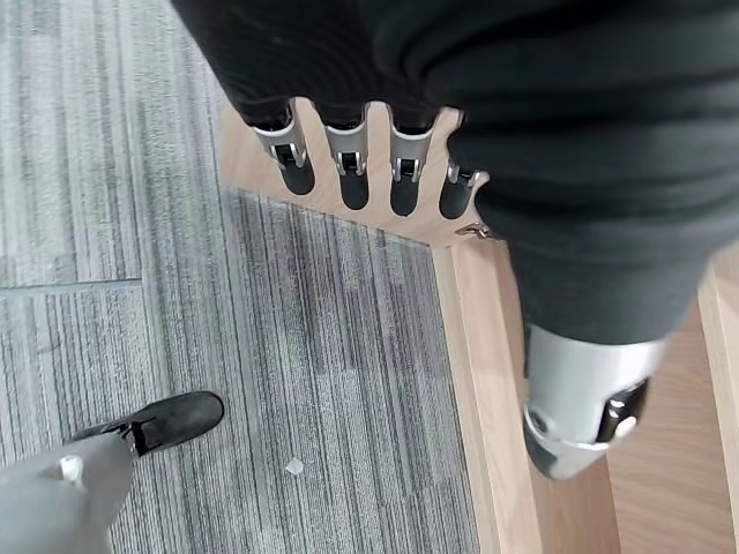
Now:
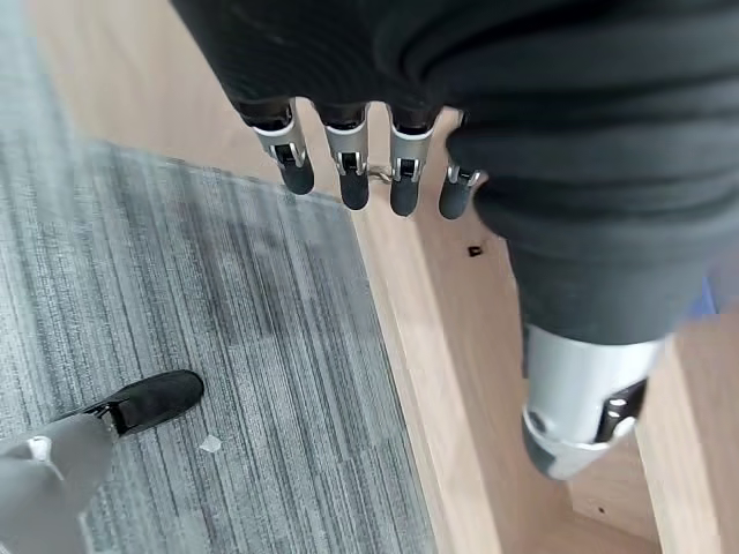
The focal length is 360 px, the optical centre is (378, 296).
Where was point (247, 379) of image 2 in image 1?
[330, 407]
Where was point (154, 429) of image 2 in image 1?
[248, 448]
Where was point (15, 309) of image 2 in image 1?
[148, 330]
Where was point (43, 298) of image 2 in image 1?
[172, 321]
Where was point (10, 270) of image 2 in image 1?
[148, 294]
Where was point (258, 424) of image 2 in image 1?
[335, 451]
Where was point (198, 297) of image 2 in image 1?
[296, 328]
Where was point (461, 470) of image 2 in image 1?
[519, 520]
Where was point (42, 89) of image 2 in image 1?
[185, 133]
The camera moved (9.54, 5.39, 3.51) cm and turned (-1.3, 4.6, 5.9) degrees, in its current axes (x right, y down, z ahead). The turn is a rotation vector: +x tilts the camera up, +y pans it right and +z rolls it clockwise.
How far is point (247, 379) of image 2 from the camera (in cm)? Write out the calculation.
Same point in image 1: (330, 407)
Lens distortion: small
Corrected for the turn = (330, 407) rotated by (1.3, -4.6, -5.9) degrees = (312, 405)
Parallax in x = 312 - 247 = 65 px
Pixels from centre = 312 - 378 = -66 px
Depth = (focal length * move right - pixels from centre * move ahead) / parallax = (360 * 9.54 - (-66) * 3.51) / 65 = (3434.4 - (-231.66)) / 65 = 3666.06 / 65 = 56.4 cm
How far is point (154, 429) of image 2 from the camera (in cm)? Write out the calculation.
Same point in image 1: (248, 448)
Lens distortion: small
Corrected for the turn = (248, 448) rotated by (1.3, -4.6, -5.9) degrees = (232, 457)
Parallax in x = 232 - 154 = 78 px
Pixels from centre = 232 - 378 = -146 px
Depth = (focal length * move right - pixels from centre * move ahead) / parallax = (360 * 9.54 - (-146) * 3.51) / 78 = (3434.4 - (-512.46)) / 78 = 3946.86 / 78 = 50.6 cm
